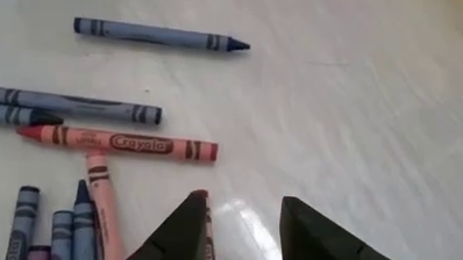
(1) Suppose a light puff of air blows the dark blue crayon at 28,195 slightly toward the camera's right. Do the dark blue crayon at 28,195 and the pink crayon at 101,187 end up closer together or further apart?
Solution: Closer together.
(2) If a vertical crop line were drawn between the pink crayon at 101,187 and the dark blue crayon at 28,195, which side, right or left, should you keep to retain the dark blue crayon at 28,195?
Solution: Left.
